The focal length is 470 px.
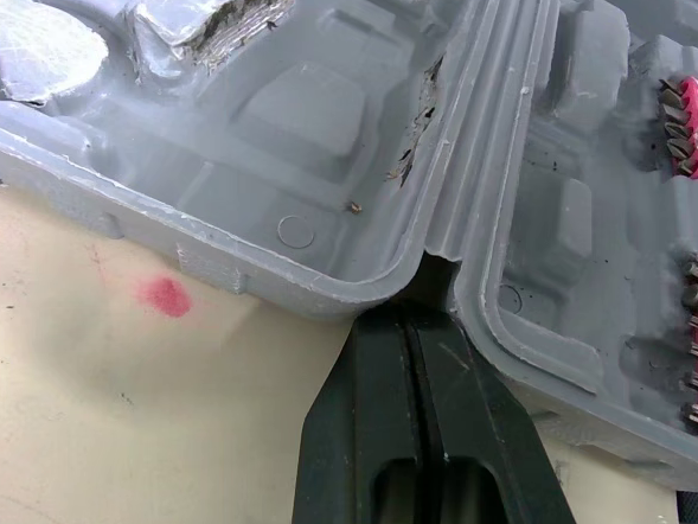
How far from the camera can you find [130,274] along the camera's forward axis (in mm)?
91

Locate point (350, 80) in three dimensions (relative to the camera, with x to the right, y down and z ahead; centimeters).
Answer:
(0.0, -4.9, 12.5)

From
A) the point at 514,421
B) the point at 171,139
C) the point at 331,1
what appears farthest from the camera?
the point at 331,1

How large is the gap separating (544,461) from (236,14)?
117 millimetres

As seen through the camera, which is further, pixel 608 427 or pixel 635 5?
pixel 635 5

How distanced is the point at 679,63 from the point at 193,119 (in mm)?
170

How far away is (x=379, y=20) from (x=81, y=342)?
0.116 m

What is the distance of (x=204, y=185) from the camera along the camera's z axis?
0.333 feet

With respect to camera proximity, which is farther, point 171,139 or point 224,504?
point 171,139

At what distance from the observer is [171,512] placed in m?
0.080

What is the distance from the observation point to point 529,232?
116mm

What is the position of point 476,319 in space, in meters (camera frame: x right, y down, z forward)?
(0.022, 0.010, 0.081)

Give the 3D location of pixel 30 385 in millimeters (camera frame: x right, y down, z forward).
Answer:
(-54, 21, 79)

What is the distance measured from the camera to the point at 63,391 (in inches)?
3.15

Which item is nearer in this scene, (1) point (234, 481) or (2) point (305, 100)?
(1) point (234, 481)

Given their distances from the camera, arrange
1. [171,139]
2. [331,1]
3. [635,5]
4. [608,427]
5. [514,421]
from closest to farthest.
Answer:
[514,421], [608,427], [171,139], [331,1], [635,5]

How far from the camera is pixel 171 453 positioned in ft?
0.266

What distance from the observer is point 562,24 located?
164 millimetres

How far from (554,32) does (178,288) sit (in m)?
0.131

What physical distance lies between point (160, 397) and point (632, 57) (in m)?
0.197

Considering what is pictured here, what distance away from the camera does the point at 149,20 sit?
10.3cm

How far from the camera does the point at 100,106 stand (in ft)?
0.331

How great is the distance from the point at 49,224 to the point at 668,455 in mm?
126
